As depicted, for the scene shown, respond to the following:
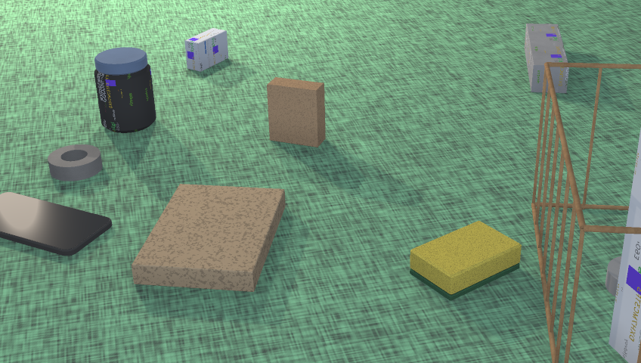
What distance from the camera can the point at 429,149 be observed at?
1.175 metres

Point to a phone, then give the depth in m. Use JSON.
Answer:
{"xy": [48, 224], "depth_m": 1.015}

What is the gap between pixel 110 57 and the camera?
1.215 m

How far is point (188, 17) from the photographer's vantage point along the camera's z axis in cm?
167.4

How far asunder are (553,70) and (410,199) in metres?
0.377

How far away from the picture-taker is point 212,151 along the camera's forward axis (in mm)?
1184

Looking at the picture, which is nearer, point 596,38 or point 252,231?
point 252,231

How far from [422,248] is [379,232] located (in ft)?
0.304

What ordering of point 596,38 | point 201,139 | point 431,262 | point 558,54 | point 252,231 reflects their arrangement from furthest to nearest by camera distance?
1. point 596,38
2. point 558,54
3. point 201,139
4. point 252,231
5. point 431,262

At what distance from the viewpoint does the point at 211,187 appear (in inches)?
41.26

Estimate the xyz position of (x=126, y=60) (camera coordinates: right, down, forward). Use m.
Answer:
(-0.249, -0.155, 1.203)

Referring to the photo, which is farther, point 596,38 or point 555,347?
point 596,38

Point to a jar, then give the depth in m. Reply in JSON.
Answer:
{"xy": [125, 89], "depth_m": 1.206}

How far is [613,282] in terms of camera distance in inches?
34.74

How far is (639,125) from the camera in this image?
1221mm

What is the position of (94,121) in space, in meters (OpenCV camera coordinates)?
(-0.308, -0.082, 1.276)

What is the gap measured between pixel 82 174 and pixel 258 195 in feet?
0.778

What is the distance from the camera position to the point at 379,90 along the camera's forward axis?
1349 mm

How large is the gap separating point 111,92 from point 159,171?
0.144 m
